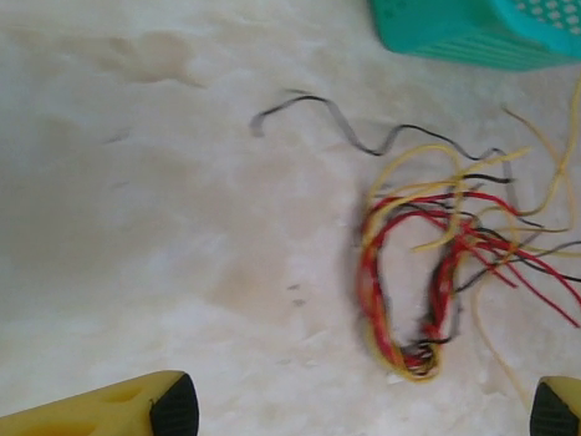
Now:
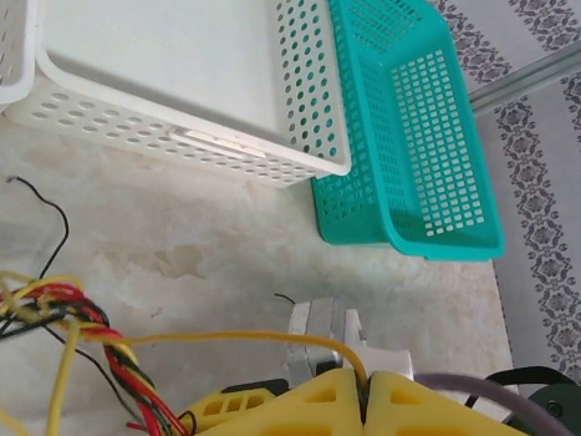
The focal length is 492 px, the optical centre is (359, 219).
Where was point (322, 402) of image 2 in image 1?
on the gripper
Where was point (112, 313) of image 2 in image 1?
[36, 132]
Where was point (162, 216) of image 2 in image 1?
out of view
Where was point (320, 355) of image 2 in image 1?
moved
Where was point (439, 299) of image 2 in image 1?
[543, 141]
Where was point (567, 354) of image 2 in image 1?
out of view
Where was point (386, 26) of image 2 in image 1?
out of view
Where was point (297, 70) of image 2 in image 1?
out of view
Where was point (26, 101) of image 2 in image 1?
out of view
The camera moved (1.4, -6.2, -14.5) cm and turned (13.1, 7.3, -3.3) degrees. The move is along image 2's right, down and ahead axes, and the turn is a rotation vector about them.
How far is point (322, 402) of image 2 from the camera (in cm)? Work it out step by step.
Same point in image 1: it moves with the camera, so can't triangulate
Estimated depth ≈ 7.8 cm
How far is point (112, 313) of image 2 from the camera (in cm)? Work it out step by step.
Same point in image 1: (36, 132)
Lens distortion: small
With the camera's turn undone = (36, 132) rotated by (-13.1, -7.3, 3.3) degrees = (-52, 221)
Disparity in x = -52 - 112 = -164 px
Pixels from centre = -52 - 359 = -411 px
Depth = (focal length · move right - pixels from centre · move ahead) / disparity = (492 · 1.4 - (-411) · (-14.5)) / (-164) = (688.8 - 5959.5) / (-164) = -5270.7 / (-164) = 32.1 cm
